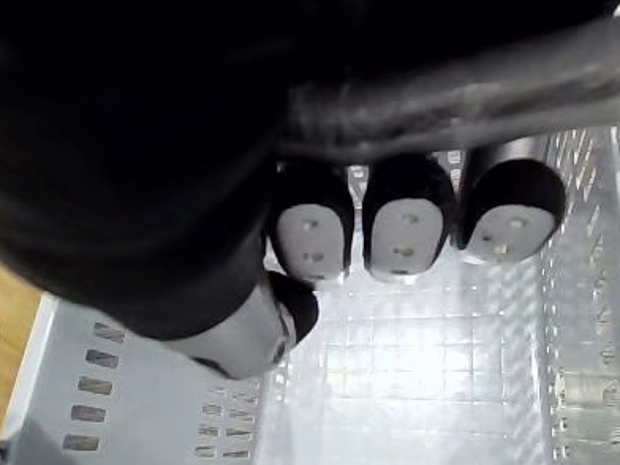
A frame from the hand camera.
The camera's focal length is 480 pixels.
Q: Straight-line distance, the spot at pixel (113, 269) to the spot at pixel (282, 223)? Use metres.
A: 0.032 metres.
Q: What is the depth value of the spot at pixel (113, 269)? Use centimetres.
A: 6.5 centimetres.
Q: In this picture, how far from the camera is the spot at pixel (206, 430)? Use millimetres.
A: 299 millimetres.
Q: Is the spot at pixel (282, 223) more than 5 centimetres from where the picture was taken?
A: Yes.
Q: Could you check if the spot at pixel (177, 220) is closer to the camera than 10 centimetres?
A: Yes.
